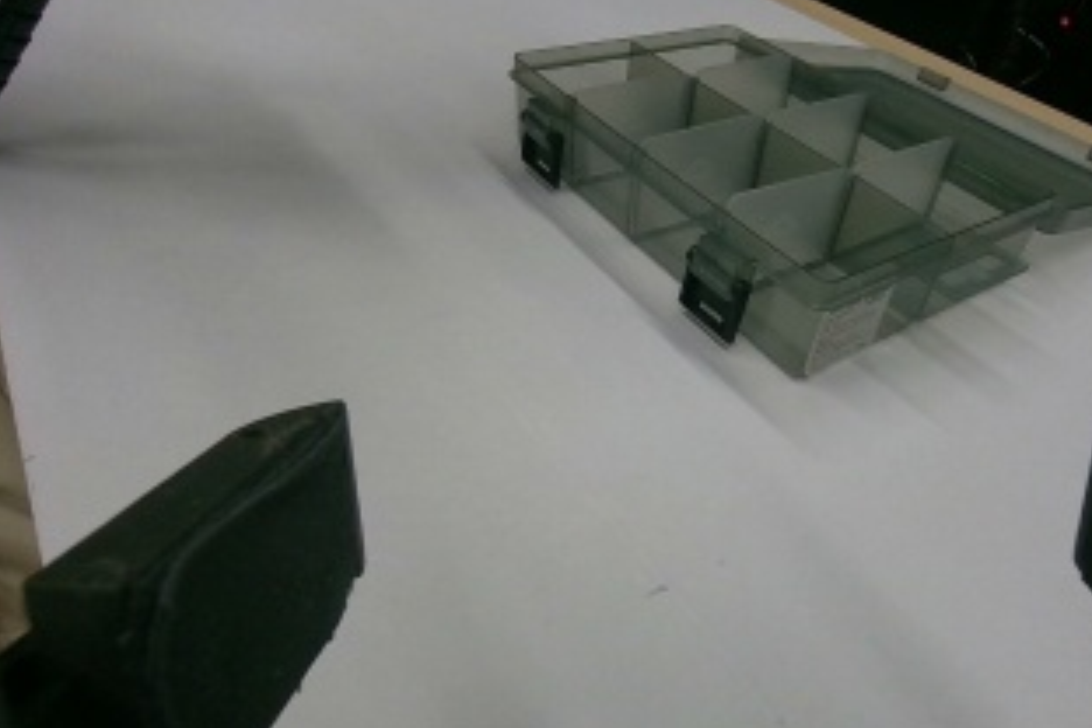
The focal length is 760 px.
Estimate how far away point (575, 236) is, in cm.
30.5
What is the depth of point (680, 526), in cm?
20.6
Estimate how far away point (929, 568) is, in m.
0.20
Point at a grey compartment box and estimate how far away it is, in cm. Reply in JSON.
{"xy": [831, 187], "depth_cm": 27.9}
